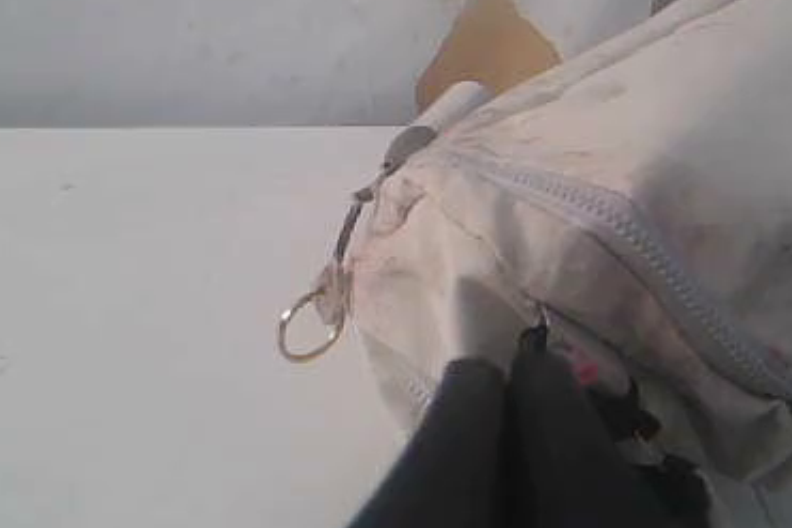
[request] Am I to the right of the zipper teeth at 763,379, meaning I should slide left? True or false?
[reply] false
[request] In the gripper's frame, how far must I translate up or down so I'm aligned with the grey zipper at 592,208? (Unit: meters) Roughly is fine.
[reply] 0.06m down
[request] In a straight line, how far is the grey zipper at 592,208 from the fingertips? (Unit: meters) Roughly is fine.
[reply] ~0.20m
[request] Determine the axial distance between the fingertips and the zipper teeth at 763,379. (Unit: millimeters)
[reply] ~189mm
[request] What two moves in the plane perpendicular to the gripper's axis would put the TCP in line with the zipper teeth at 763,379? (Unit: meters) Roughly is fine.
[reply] 0.09m to the right, then 0.12m down
